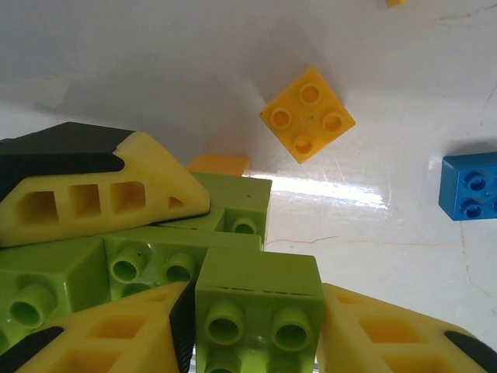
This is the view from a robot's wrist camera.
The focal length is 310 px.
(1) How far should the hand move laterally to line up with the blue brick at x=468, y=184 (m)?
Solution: 0.111 m to the right
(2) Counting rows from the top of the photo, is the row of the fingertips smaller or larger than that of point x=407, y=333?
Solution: smaller
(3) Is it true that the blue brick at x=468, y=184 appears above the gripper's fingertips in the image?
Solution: yep
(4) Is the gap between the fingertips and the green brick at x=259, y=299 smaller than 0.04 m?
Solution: yep
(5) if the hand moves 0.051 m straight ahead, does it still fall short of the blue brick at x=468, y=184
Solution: yep
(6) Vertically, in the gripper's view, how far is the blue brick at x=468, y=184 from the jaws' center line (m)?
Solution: 0.004 m up
